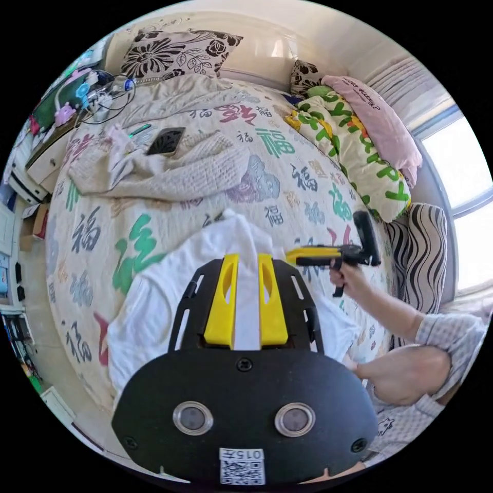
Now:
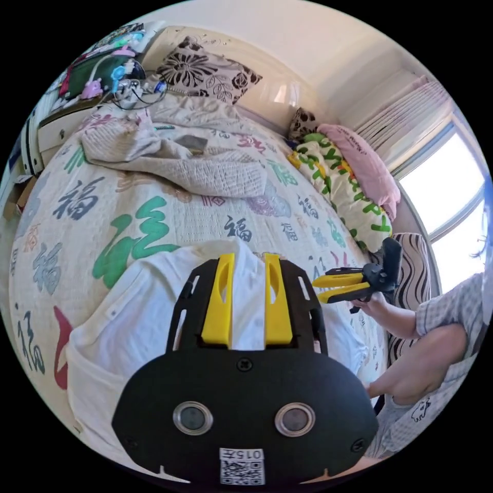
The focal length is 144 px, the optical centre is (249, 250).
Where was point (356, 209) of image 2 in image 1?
[369, 173]
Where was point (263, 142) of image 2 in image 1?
[254, 107]
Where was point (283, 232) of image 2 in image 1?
[266, 218]
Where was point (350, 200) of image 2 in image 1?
[362, 162]
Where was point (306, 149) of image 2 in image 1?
[308, 106]
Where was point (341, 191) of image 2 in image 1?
[351, 152]
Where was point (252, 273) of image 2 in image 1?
hidden
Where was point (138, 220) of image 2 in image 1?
[132, 241]
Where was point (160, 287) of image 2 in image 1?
[155, 291]
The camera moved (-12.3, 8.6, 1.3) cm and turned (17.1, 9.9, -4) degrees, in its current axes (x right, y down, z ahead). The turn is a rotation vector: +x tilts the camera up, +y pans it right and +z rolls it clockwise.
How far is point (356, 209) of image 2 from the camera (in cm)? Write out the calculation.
Match in image 1: (369, 173)
Lens distortion: too large to triangulate
Estimated depth ≈ 82.2 cm
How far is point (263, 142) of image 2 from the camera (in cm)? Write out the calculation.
Match in image 1: (254, 107)
Lens distortion: too large to triangulate
Estimated depth ≈ 73.4 cm
